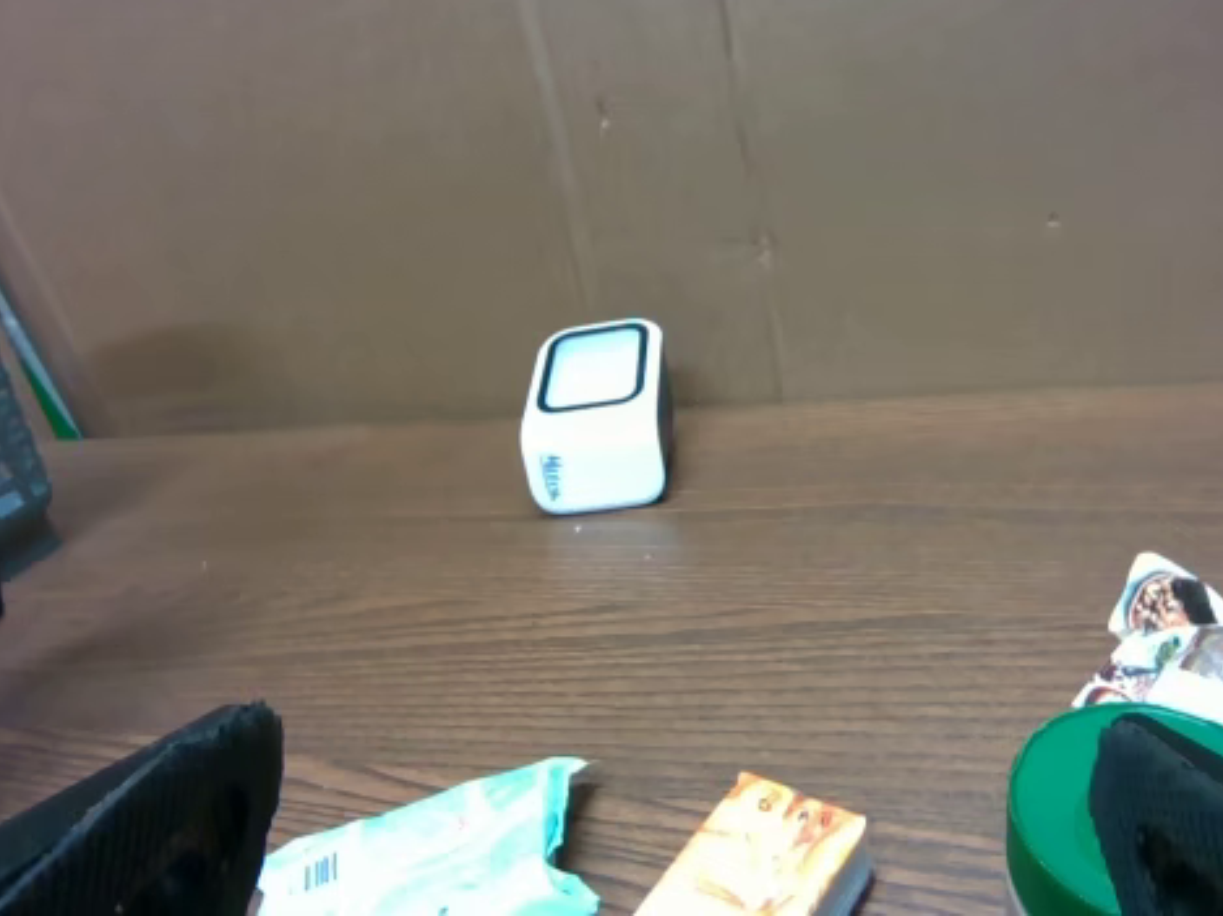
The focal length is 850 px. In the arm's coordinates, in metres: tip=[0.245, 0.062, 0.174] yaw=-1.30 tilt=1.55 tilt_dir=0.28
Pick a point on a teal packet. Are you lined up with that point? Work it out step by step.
Teal packet: pixel (444, 852)
Where the gripper would land if lowered straight down: below the image
Error right in the image ~ -0.119 m
Error up in the image ~ 0.132 m
Image right, in the arm's axes = (cos(yaw), sin(yaw)) = (cos(-1.30), sin(-1.30)) = (0.267, -0.964)
Image up, in the arm's axes = (-sin(yaw), cos(yaw)) = (0.964, 0.267)
Move = error right * image right + error up * image up = -0.119 * (0.267, -0.964) + 0.132 * (0.964, 0.267) = (0.095, 0.150) m
Target = tip + move = (0.245, 0.062) + (0.095, 0.150) = (0.340, 0.212) m
Length of the move = sqrt(0.095**2 + 0.150**2) = 0.178 m
Lined up (within 0.02 m)? 0.178 >= 0.02, so no
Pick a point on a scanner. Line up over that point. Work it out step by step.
Scanner: pixel (598, 418)
Where the gripper would land if lowered straight down: below the image
Error right in the image ~ -0.086 m
Error up in the image ~ 0.414 m
Image right, in the arm's axes = (cos(yaw), sin(yaw)) = (cos(-1.30), sin(-1.30)) = (0.267, -0.964)
Image up, in the arm's axes = (-sin(yaw), cos(yaw)) = (0.964, 0.267)
Move = error right * image right + error up * image up = -0.086 * (0.267, -0.964) + 0.414 * (0.964, 0.267) = (0.376, 0.193) m
Target = tip + move = (0.245, 0.062) + (0.376, 0.193) = (0.621, 0.255) m
Length of the move = sqrt(0.376**2 + 0.193**2) = 0.423 m
Lined up already (within 0.02 m)? 0.423 >= 0.02, so no
